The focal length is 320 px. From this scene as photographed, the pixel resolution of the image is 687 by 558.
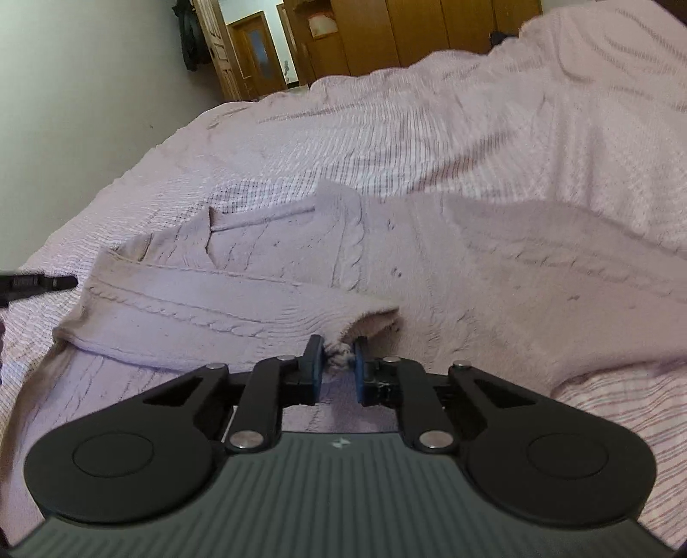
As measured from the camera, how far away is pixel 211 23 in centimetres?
206.8

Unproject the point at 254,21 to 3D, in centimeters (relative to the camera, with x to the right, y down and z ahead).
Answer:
(-182.3, -545.1, 515.4)

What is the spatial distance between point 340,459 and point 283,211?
1.053 ft

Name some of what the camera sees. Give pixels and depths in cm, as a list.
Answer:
- striped bedspread [429,128]: 45.4 cm

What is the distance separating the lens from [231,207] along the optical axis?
404mm

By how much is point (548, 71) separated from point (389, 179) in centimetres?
75.9

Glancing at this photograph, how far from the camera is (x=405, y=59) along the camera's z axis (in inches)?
83.21

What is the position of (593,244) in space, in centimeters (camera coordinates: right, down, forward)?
(20.8, -2.3, 19.8)

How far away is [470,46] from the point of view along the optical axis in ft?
6.36

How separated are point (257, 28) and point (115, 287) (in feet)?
24.34

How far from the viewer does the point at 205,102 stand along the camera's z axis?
2708 millimetres

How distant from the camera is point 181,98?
2.38 metres

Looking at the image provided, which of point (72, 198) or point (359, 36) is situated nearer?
point (72, 198)

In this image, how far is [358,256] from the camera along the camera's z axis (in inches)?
10.16

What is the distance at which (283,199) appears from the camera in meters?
0.38

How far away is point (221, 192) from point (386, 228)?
289 mm

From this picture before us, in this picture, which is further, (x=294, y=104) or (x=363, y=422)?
(x=294, y=104)

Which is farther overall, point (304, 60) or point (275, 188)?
point (304, 60)
